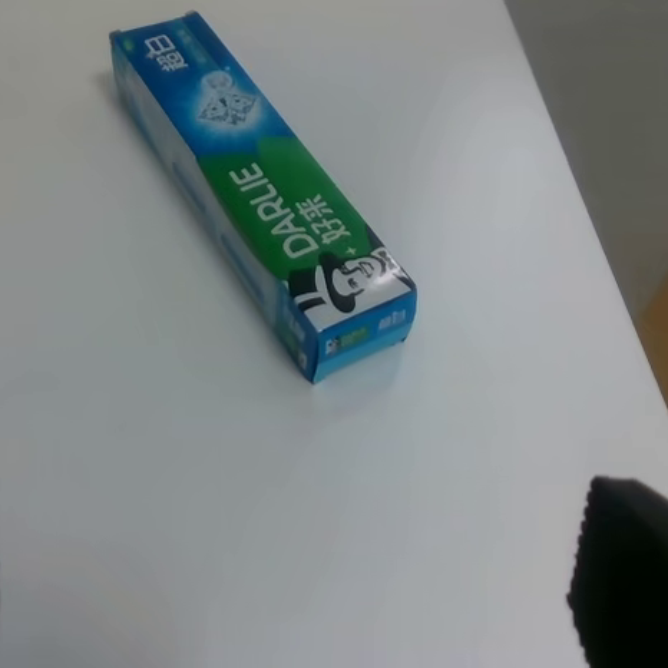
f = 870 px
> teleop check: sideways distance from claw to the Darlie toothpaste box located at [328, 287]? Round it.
0.03 m right
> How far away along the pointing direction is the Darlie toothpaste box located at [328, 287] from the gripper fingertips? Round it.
0.28 m
